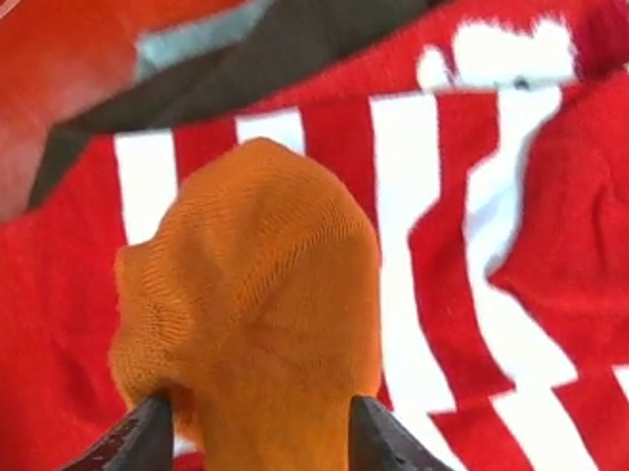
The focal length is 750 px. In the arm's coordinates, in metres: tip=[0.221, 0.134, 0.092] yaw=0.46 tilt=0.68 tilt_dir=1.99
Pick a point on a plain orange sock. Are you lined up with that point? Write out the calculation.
Plain orange sock: pixel (253, 286)
Spot straight below the gripper: (260, 412)
Gap right in the picture ≈ -0.001 m
Gap up in the picture ≈ 0.026 m
Picture right, in the arm's axes = (cos(yaw), sin(yaw)) = (cos(0.46), sin(0.46)) = (0.896, 0.444)
Picture up, in the arm's axes = (-sin(yaw), cos(yaw)) = (-0.444, 0.896)
Move = gap right × picture right + gap up × picture up = -0.001 × (0.896, 0.444) + 0.026 × (-0.444, 0.896) = (-0.012, 0.023) m
Goal = tip + move = (0.221, 0.134) + (-0.012, 0.023) = (0.209, 0.157) m
Length of the move = √((-0.012)² + 0.023²) = 0.026 m
Lined up (within 0.02 m)? 0.026 ≥ 0.02, so no
